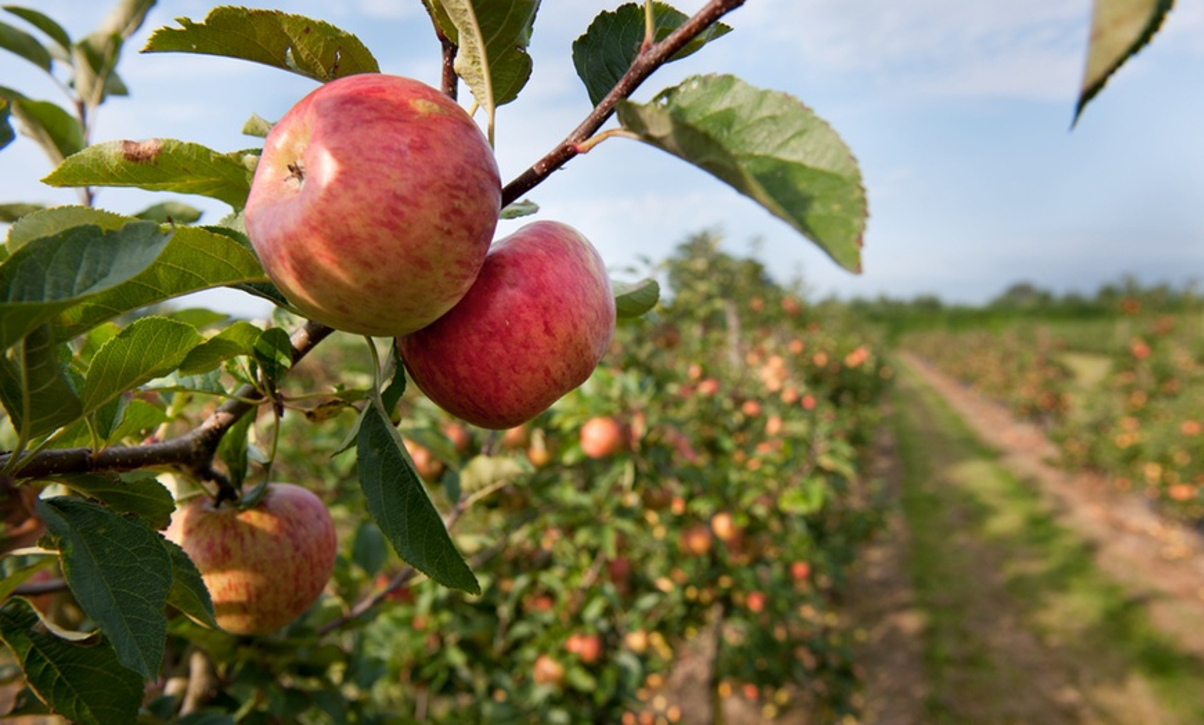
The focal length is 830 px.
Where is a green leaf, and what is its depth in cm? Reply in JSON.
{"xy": [761, 154], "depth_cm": 21.6}
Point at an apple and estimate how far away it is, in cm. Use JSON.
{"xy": [374, 204], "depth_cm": 24.2}
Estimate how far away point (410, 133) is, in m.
0.25
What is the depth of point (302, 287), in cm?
25.0
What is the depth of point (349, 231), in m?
0.24
